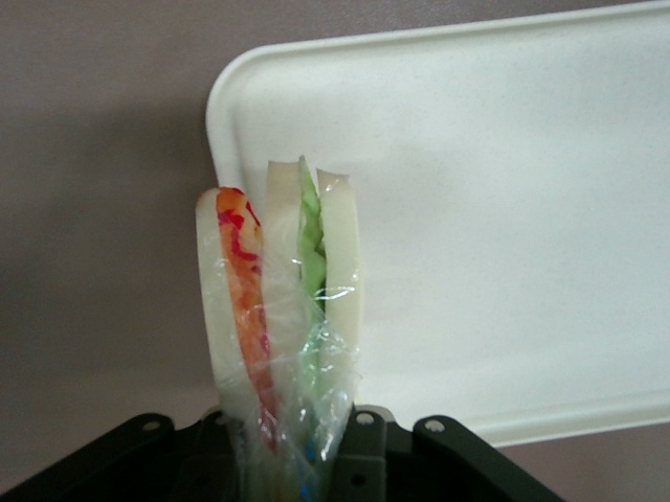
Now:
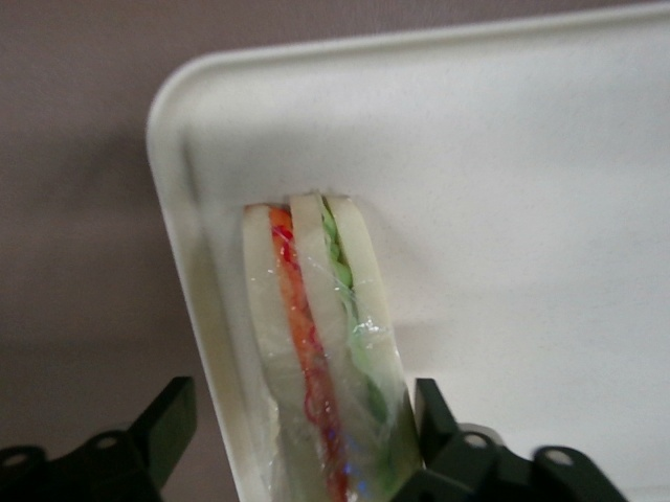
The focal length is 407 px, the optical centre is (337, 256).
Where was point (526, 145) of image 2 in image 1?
[512, 120]
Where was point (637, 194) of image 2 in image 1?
[598, 159]
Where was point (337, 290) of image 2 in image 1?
moved
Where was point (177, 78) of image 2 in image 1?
[232, 66]
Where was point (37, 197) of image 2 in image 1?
[104, 167]
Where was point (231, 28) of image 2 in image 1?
[275, 23]
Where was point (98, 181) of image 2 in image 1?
[158, 153]
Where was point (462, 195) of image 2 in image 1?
[460, 161]
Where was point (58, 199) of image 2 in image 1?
[122, 169]
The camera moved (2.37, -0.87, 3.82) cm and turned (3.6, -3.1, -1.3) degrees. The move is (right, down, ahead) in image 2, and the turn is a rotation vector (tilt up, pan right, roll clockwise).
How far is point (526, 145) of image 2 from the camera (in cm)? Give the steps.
Match in image 1: (512, 120)
Lens distortion: small
With the camera's turn undone = (512, 120) rotated by (-3.6, 3.1, 1.3) degrees = (538, 149)
Parallax in x = 538 - 526 = 12 px
Pixels from centre = 538 - 337 = 201 px
Depth = (focal length × move right - pixels from centre × move ahead) / parallax = (407 × 2.37 - 201 × 3.82) / 12 = (964.59 - 767.82) / 12 = 196.77 / 12 = 16.4 cm
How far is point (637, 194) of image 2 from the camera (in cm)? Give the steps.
Match in image 1: (598, 159)
Lens distortion: small
With the camera's turn undone = (598, 159) rotated by (-3.6, 3.1, 1.3) degrees = (629, 189)
Parallax in x = 629 - 637 = -8 px, too small to triangulate
Estimated depth ≈ 17.5 cm
